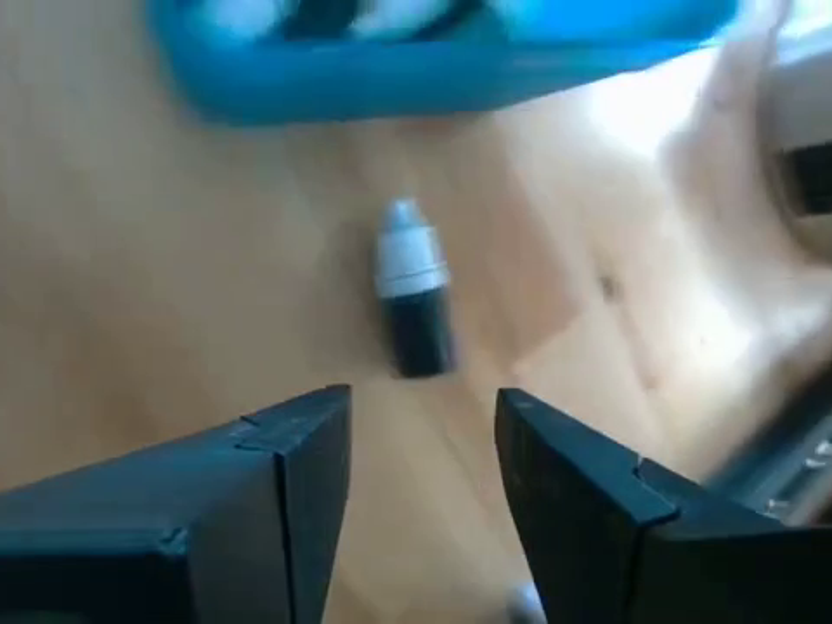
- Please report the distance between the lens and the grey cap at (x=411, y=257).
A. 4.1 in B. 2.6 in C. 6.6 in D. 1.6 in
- C
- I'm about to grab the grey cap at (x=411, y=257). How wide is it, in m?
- 0.019 m
